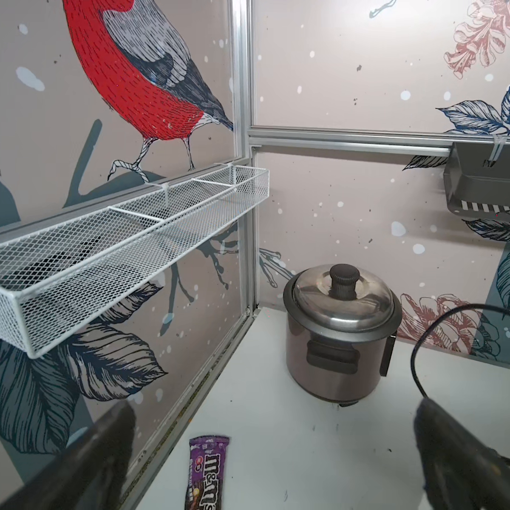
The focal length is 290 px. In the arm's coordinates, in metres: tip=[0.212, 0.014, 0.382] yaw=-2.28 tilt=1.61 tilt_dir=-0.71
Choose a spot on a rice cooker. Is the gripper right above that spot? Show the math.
Rice cooker: at (340, 335)
Where the gripper would land: below the picture
Gap right in the picture ≈ 0.111 m
Gap up in the picture ≈ 0.277 m
Picture right, in the arm's axes = (cos(yaw), sin(yaw)) = (cos(-2.28), sin(-2.28)) = (-0.651, -0.759)
Picture up, in the arm's axes = (-sin(yaw), cos(yaw)) = (0.759, -0.651)
Move = gap right × picture right + gap up × picture up = 0.111 × (-0.651, -0.759) + 0.277 × (0.759, -0.651) = (0.138, -0.265) m
Target = tip + move = (0.212, 0.014) + (0.138, -0.265) = (0.350, -0.251) m
Length of the move = √(0.138² + (-0.265)²) = 0.299 m
Lined up (within 0.02 m)? 0.299 ≥ 0.02, so no
